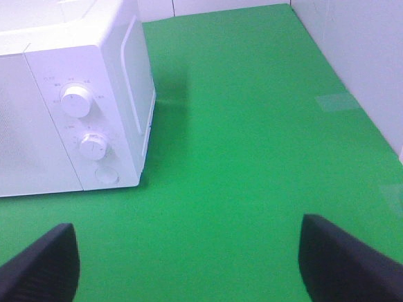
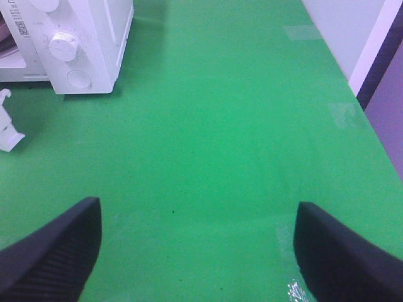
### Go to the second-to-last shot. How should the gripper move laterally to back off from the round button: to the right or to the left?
Right

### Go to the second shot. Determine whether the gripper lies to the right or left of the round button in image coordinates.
Right

